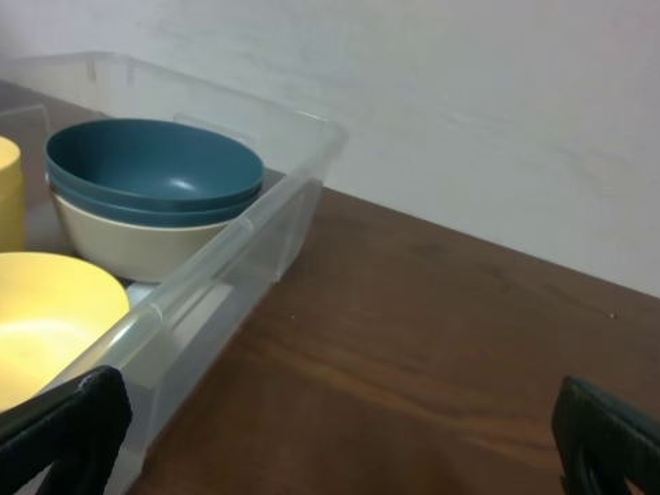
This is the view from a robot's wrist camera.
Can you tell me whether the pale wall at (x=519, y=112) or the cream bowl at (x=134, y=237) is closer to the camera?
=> The cream bowl
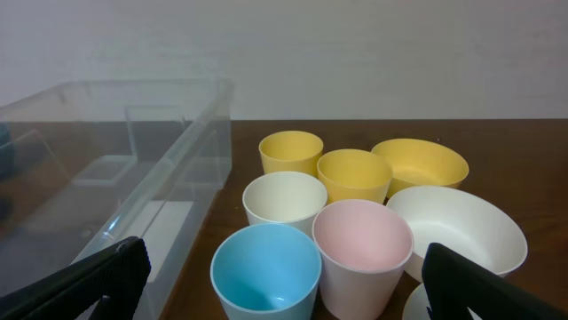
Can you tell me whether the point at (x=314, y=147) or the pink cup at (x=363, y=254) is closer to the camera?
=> The pink cup at (x=363, y=254)
